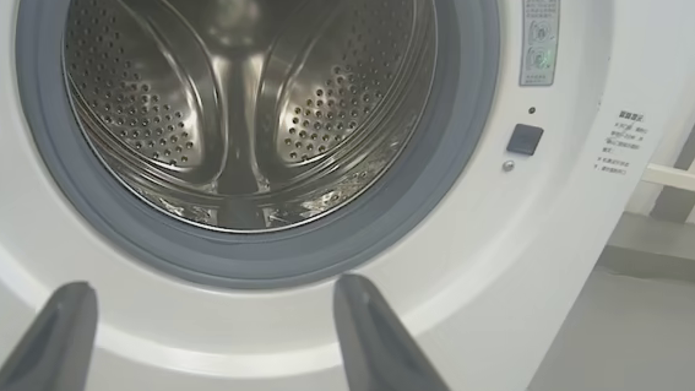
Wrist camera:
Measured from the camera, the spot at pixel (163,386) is 47 centimeters away.
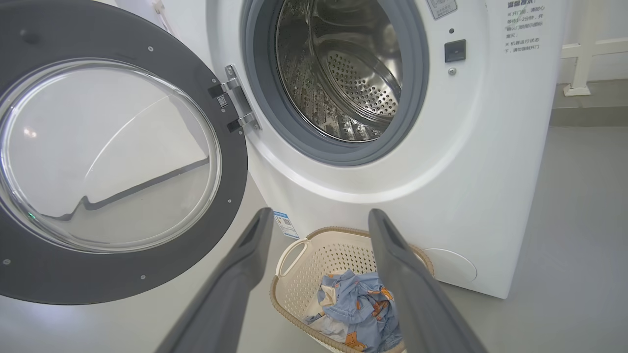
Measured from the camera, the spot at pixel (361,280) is 38 centimeters away.
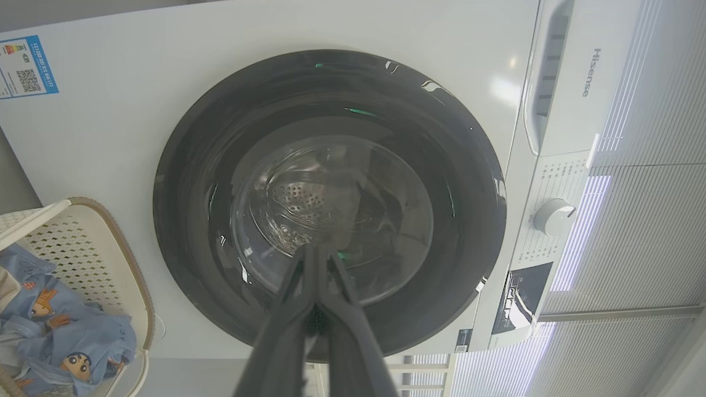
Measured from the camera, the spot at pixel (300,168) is 45 centimeters away.
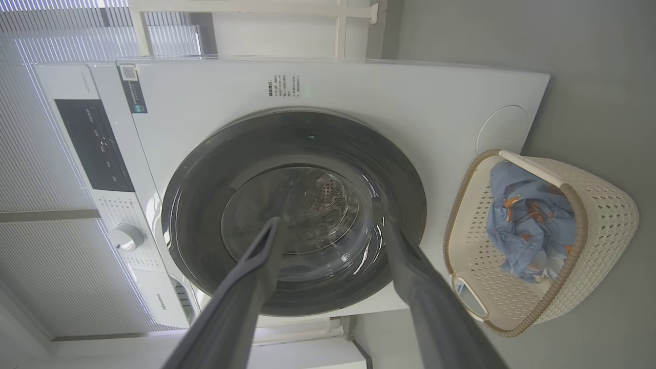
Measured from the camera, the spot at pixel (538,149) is 44 centimeters away.
